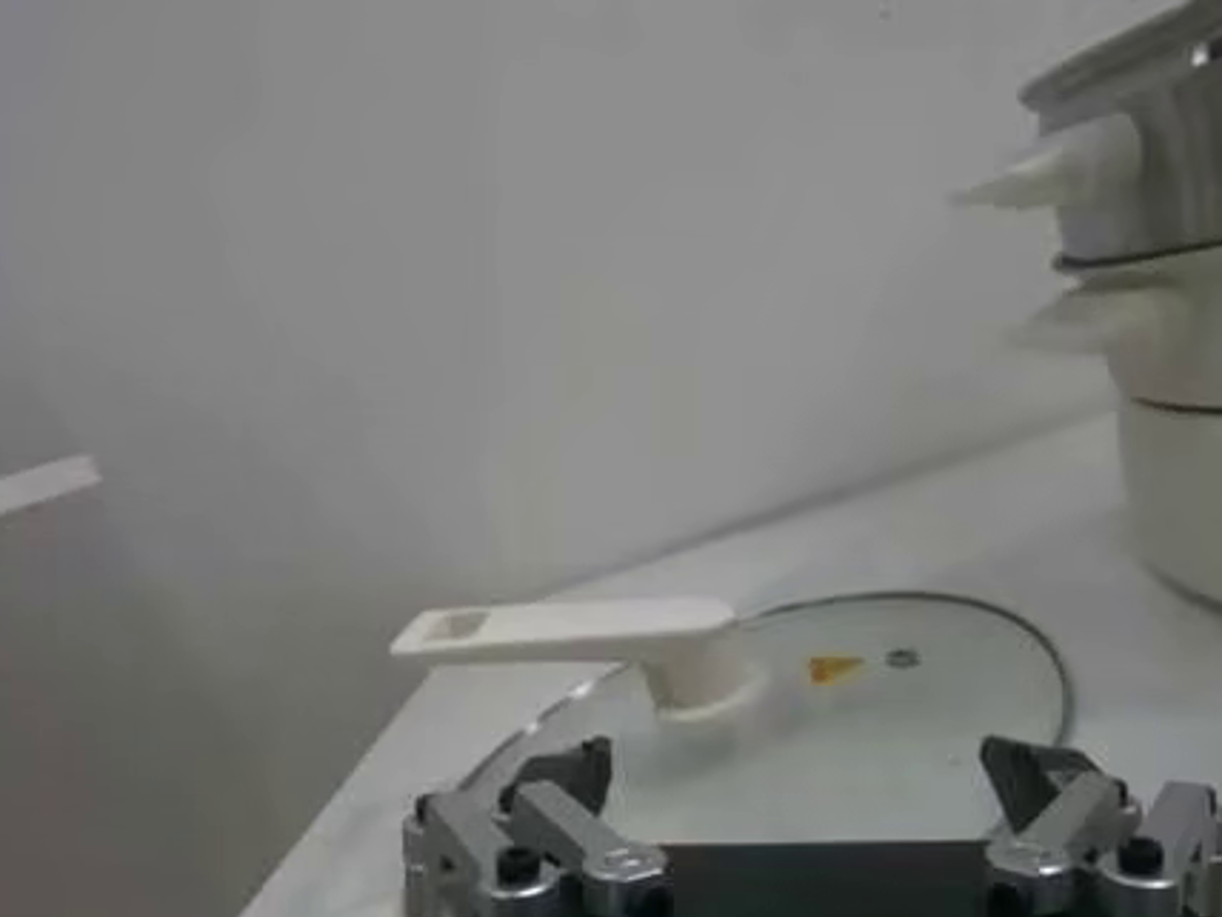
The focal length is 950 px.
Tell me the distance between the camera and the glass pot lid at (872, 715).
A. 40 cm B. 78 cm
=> A.
